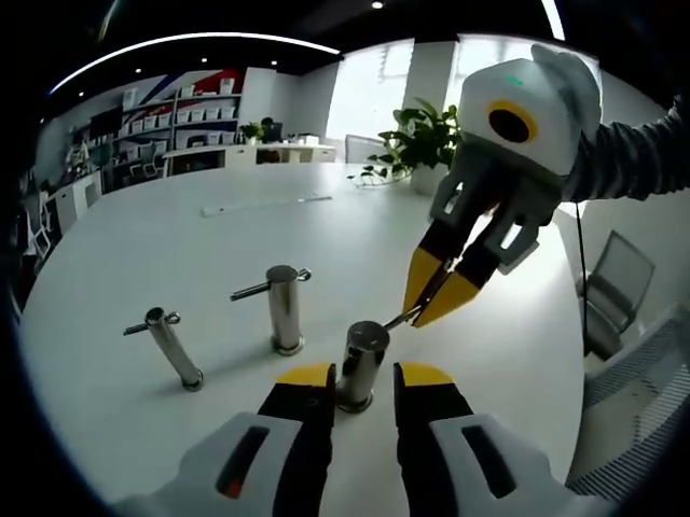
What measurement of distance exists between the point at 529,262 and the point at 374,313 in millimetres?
424

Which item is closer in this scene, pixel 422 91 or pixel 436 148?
pixel 436 148

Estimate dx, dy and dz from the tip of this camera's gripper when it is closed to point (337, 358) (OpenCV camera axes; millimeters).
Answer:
(-19, 12, 44)

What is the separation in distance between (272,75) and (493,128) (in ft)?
19.590

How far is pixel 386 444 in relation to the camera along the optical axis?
10.5cm

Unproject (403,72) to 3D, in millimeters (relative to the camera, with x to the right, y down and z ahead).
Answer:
(647, -2758, 2414)

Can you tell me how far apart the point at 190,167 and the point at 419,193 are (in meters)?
4.693

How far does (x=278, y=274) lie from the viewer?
5.08 inches

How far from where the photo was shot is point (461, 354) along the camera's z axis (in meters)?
0.176

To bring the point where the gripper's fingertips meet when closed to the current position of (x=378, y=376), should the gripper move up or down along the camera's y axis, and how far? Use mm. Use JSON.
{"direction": "down", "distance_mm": 24}

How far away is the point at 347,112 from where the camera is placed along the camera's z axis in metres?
3.404

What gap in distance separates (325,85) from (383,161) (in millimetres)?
4492

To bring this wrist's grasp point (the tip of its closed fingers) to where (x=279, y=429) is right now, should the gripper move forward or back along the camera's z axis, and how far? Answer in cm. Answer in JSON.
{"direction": "back", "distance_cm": 6.4}

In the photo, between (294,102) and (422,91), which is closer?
(422,91)

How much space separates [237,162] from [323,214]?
2592mm

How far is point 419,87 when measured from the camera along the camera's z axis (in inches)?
85.59

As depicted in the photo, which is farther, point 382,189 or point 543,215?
point 382,189

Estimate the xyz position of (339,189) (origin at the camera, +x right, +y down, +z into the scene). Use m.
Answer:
(-0.056, -0.208, 0.619)

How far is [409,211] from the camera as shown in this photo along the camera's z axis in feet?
1.759

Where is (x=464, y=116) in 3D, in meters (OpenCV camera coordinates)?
(0.061, -0.084, 0.102)

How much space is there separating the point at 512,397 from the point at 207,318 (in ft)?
0.883

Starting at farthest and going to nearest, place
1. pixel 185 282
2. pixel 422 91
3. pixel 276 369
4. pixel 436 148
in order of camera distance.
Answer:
pixel 422 91 → pixel 436 148 → pixel 185 282 → pixel 276 369

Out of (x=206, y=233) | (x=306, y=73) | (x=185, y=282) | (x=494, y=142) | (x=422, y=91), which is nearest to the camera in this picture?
(x=494, y=142)

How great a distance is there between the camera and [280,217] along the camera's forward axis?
0.378 meters

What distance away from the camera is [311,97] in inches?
158.55

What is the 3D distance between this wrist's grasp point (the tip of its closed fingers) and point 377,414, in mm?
41

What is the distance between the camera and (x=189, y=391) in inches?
4.07
